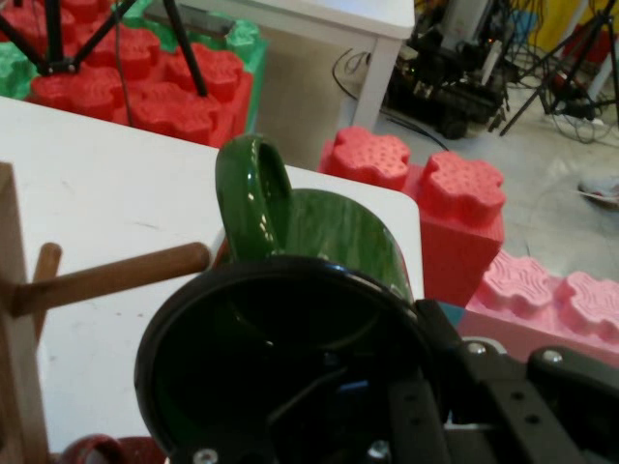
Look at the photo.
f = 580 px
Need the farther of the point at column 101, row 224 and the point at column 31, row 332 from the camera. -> the point at column 101, row 224
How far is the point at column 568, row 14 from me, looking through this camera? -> 2.66 m
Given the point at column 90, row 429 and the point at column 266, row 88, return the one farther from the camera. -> the point at column 266, row 88
